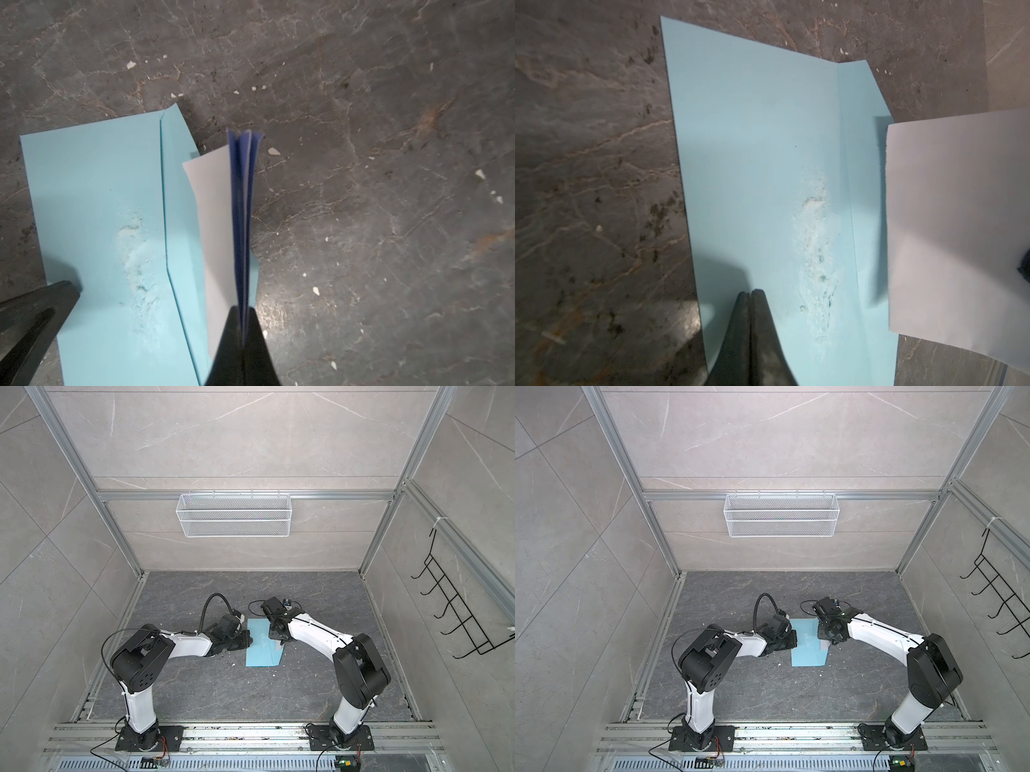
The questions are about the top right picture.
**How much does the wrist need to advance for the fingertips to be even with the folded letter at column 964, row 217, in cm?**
4.0

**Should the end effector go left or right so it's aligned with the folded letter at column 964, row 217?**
right

